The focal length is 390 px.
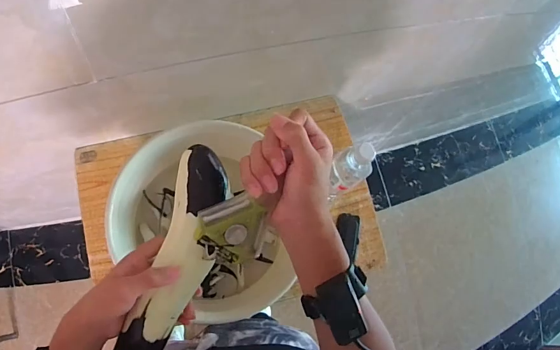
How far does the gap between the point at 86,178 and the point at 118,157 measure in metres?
0.081

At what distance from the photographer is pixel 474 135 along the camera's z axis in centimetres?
200.4

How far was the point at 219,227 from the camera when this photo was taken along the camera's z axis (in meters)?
0.393

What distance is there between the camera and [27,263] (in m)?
1.346

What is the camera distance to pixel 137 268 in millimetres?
388

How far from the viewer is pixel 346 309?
0.363 meters

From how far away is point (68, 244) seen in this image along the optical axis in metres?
1.437

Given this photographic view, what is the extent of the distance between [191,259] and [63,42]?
1.039 feet

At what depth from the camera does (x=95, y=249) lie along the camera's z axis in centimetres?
71.8

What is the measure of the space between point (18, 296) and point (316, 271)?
4.643 ft

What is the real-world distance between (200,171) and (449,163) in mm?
1773

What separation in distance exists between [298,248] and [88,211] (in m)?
0.510

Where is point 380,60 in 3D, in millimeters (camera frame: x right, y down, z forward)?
(232, -242, 831)

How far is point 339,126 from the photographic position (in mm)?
880

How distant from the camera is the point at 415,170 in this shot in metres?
1.834

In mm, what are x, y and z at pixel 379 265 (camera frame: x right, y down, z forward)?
(223, 196, 825)

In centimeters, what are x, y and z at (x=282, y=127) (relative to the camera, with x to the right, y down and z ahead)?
(0.3, -4.5, 38.2)
